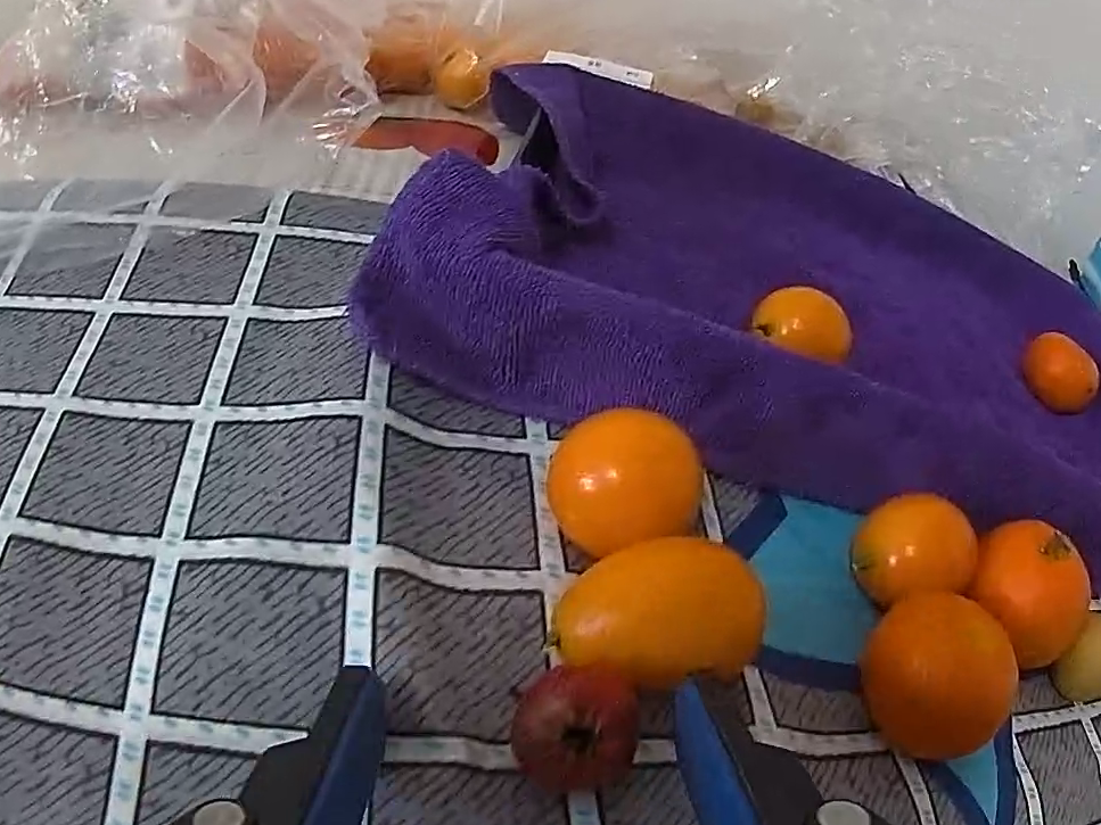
**How wide is the small dark red fruit @ <575, 724>, so I know how far to open the claw (millimetres)? Use a full sentence.**
The physical width of the small dark red fruit @ <575, 724> comes out to 21 millimeters.

**Is it the small dark red fruit @ <575, 724> or the oval orange fruit @ <1030, 580> that's farther from the camera? Use a full sentence.**
Of the small dark red fruit @ <575, 724> and the oval orange fruit @ <1030, 580>, the one sitting further away is the oval orange fruit.

**What's farther from the viewpoint: the purple cloth or the small orange @ <936, 662>? Use a full sentence.**
Measured from the camera, the farther of the purple cloth and the small orange @ <936, 662> is the purple cloth.

